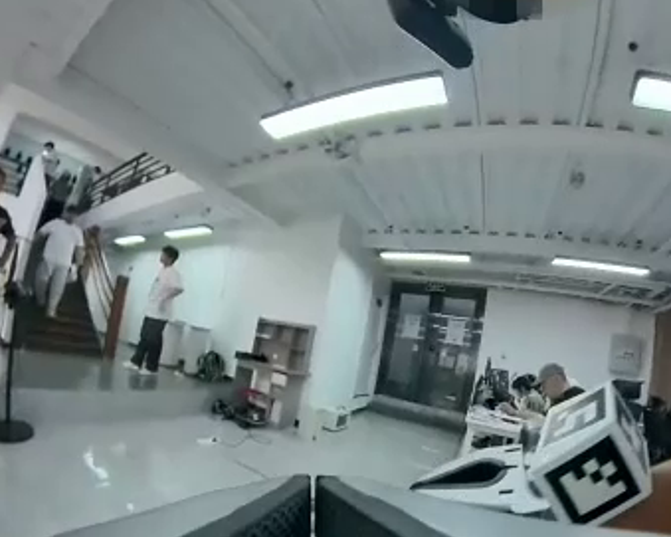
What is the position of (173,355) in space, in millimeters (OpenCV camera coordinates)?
(-2519, 1288, 4060)

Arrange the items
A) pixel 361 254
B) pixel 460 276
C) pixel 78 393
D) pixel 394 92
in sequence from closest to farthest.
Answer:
pixel 394 92, pixel 78 393, pixel 361 254, pixel 460 276

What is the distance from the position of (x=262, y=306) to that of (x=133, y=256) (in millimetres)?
3650

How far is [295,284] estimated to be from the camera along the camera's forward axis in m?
3.883

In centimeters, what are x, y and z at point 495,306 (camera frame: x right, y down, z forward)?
(279.7, 57.5, 488.4)

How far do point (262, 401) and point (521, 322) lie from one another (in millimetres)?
4374

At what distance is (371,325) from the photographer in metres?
5.040

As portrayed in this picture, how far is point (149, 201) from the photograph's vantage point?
3907 mm

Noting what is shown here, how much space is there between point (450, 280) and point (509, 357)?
65.41 inches

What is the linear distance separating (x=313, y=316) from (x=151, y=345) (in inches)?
84.83

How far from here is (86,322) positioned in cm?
363.9

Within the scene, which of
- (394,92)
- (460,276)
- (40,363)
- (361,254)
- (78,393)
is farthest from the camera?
(460,276)

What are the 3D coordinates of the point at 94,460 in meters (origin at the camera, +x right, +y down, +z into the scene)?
(-1.629, 1.230, 1.350)

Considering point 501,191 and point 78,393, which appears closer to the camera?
point 78,393

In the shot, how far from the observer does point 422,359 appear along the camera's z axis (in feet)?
16.465

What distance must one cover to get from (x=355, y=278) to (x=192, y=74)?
10.340ft

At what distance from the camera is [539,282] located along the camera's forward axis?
14.703 feet

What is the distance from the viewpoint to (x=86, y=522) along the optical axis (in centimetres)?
81.3

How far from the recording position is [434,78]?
141.4 cm

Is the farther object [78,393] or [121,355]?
[121,355]

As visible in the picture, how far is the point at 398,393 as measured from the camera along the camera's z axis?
16.338ft

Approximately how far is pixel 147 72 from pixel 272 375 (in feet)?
10.425

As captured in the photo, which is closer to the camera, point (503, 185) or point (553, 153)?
point (553, 153)
